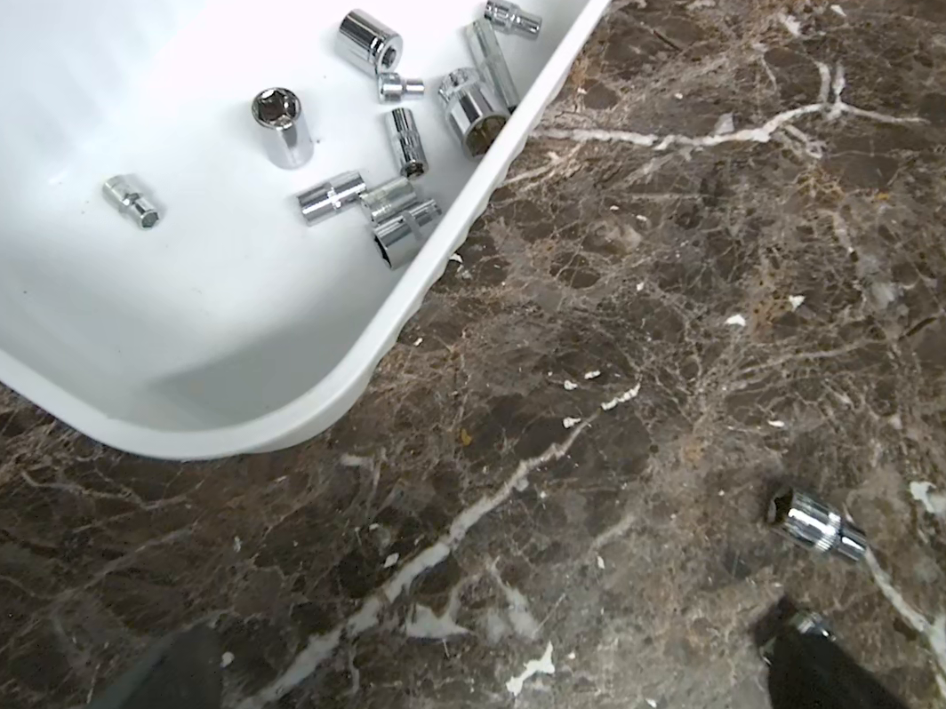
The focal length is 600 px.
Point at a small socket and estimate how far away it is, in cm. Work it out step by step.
Pixel: (396, 120)
Edges: (395, 109), (416, 178)
Size in pixels = √((416 − 395)² + (178 − 109)²) = 72 px
Real size ≈ 2.9 cm
Depth = focal length × real size ÷ size in pixels = 600 × 2.9 ÷ 72 = 24.2 cm
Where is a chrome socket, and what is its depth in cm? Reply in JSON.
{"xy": [503, 12], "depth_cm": 26.7}
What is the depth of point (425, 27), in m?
0.27
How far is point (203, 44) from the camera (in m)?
0.25
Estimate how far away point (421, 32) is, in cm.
26.8
